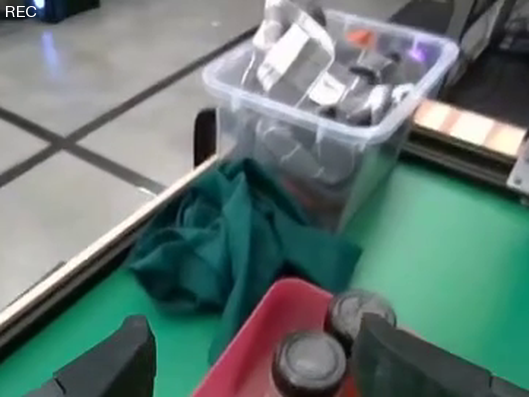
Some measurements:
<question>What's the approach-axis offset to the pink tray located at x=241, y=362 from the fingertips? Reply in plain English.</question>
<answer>The remaining forward travel before the fingers are even with the pink tray located at x=241, y=362 is 22 cm.</answer>
